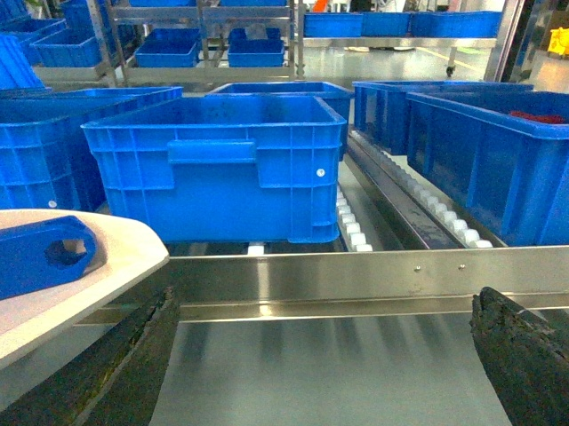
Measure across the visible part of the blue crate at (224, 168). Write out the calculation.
Real size ~ 29.6 cm
Edges: (99, 167), (337, 169)
Apparent size = sqrt((337 - 99)**2 + (169 - 167)**2) = 238 px
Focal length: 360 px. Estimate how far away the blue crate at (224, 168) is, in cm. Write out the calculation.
Depth = focal length * real size / apparent size = 360 * 29.6 / 238 = 44.8 cm
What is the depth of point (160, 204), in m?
0.46
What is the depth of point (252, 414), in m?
0.64
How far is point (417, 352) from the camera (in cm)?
75.1
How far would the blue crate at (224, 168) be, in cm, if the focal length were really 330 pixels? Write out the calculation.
Depth = focal length * real size / apparent size = 330 * 29.6 / 238 = 41.0 cm
